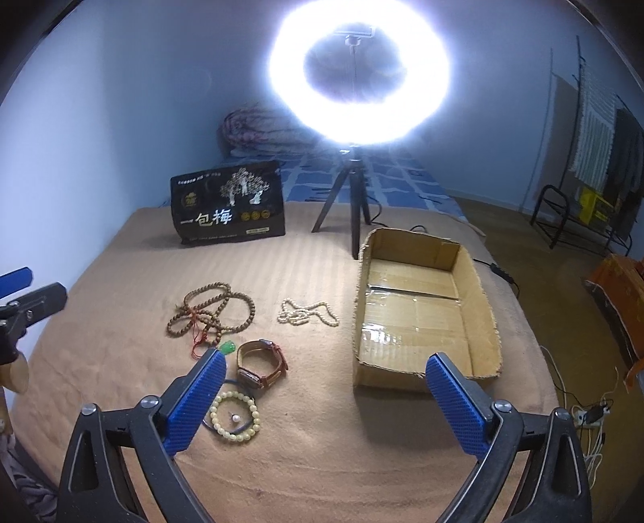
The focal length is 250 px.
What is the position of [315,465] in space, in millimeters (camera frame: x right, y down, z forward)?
(-9, 185, 196)

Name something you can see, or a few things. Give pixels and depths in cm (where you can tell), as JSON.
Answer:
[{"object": "black printed bag", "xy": [229, 209], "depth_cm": 44.9}, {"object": "white pearl strand", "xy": [308, 314]}, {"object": "tripod", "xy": [356, 201], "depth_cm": 42.3}, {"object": "cream bead bracelet", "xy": [235, 416]}, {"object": "clothes rack", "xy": [595, 161]}, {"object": "brown-strap watch", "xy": [261, 364], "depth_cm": 28.4}]

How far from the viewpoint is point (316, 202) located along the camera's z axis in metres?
0.611

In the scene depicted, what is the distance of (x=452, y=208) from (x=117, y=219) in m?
1.004

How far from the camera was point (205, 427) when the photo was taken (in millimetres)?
215

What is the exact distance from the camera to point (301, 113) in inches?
13.21

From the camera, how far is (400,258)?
1.386 feet

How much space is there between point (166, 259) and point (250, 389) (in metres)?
0.346

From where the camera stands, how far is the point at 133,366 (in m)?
0.257

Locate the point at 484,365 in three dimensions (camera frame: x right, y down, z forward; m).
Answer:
(0.192, 0.104, 0.240)

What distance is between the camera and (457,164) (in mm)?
1461

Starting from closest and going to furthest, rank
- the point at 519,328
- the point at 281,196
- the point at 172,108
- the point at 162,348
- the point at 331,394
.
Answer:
the point at 331,394 < the point at 162,348 < the point at 519,328 < the point at 281,196 < the point at 172,108

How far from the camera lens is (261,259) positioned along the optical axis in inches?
17.30

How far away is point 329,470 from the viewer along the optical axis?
19.2cm

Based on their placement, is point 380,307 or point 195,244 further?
point 195,244

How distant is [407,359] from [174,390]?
26.9 cm

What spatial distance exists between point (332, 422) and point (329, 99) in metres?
0.452

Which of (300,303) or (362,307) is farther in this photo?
(300,303)
